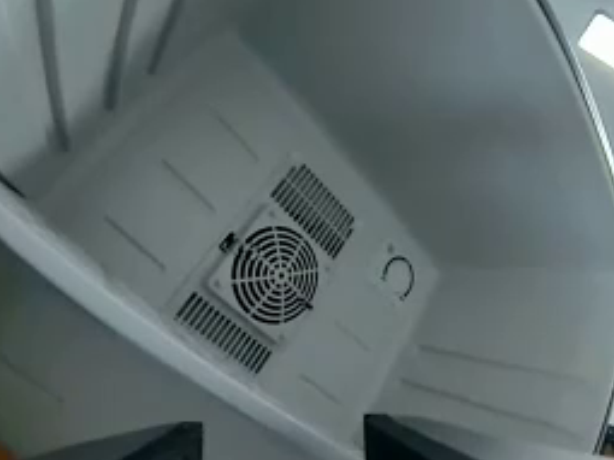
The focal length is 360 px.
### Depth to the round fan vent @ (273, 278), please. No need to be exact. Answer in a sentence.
The z-distance from the camera to the round fan vent @ (273, 278) is 29 centimeters.

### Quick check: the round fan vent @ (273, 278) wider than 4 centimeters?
yes

